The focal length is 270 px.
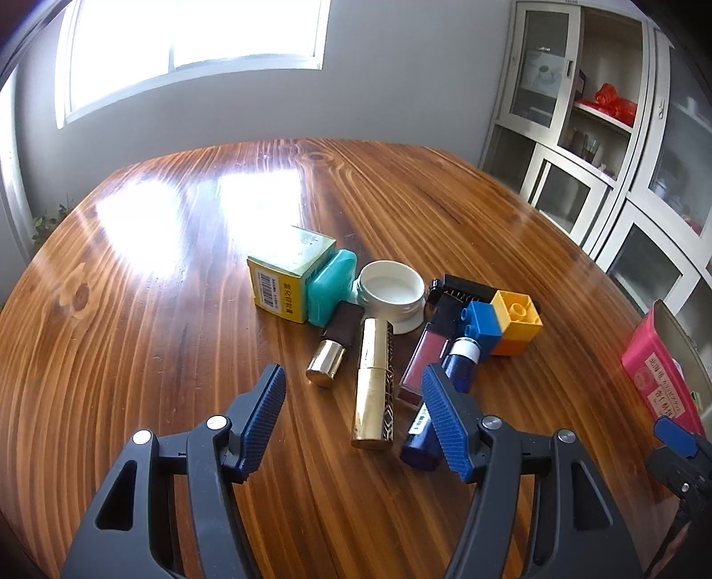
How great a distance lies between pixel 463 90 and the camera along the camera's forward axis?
102.0cm

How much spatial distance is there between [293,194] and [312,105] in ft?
3.049

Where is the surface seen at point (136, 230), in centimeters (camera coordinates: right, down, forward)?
(-27.6, -8.6, 26.5)

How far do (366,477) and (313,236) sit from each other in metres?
0.163

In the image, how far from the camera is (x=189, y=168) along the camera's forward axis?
0.432m

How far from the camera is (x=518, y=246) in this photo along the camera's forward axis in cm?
32.9

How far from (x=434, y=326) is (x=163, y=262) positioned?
257mm

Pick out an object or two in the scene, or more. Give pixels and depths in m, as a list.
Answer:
- bench [134, 334]: 0.164 m

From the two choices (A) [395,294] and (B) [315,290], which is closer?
(B) [315,290]

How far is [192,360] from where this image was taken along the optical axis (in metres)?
0.160

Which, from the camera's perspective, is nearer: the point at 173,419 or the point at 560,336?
the point at 173,419

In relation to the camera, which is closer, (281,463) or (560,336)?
(281,463)

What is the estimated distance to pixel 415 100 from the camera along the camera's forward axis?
1036mm

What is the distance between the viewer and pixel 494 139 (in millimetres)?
1216

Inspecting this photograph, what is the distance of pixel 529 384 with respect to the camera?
17.3 cm

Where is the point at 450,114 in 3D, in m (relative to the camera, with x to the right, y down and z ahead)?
(0.509, -0.942, 1.112)

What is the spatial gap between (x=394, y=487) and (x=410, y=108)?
1.402 m

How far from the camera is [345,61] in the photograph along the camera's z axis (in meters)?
0.848
